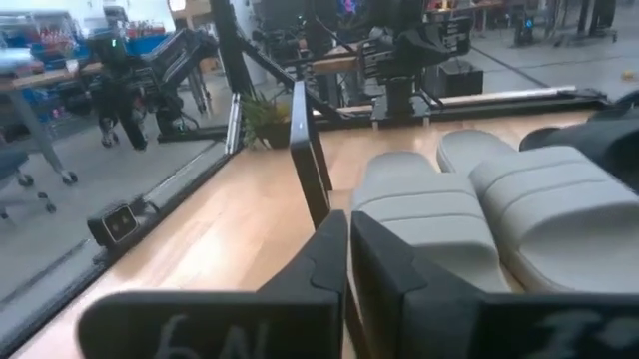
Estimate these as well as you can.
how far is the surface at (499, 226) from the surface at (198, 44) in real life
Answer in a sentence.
A straight line from the surface at (198, 44) to the surface at (499, 226) would be 98cm long.
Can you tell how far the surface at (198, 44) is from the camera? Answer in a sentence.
The distance from the camera to the surface at (198, 44) is 96cm.
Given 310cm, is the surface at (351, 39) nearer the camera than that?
Yes
